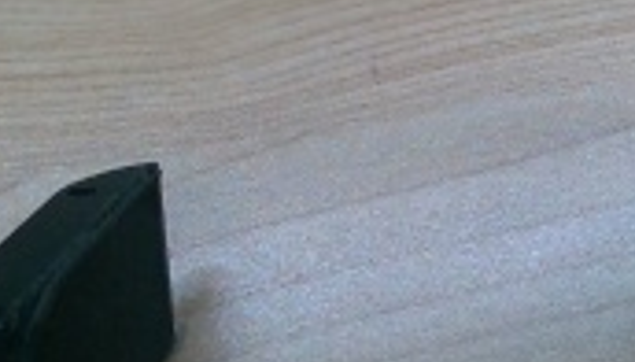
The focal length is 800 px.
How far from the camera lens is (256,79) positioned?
126 mm

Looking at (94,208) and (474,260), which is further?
(474,260)

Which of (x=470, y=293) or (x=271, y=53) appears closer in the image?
(x=470, y=293)

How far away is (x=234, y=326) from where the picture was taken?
107 mm

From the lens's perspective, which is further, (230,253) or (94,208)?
(230,253)

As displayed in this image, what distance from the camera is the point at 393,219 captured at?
0.113 meters

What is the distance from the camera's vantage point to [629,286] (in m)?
0.106

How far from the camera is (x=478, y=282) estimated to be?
0.108 meters

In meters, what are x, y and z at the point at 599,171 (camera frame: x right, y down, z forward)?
(0.041, -0.001, 0.114)

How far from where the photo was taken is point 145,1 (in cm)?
13.4

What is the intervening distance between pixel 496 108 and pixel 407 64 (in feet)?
0.051

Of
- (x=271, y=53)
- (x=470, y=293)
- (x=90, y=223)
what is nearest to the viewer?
(x=90, y=223)

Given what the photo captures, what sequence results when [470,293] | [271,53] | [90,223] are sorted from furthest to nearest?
[271,53]
[470,293]
[90,223]

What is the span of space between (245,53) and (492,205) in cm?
4.6

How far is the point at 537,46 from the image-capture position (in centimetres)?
12.5

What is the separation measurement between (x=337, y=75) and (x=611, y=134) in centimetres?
4.2

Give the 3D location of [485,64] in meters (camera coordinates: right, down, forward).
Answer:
(0.027, -0.018, 0.124)

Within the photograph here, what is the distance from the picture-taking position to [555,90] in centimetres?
12.1

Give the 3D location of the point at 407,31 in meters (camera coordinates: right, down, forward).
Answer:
(0.015, -0.024, 0.128)

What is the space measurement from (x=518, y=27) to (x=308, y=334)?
0.060m

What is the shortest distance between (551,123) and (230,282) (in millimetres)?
53

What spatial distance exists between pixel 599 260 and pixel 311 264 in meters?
0.040

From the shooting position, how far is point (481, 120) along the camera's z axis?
12.0 centimetres
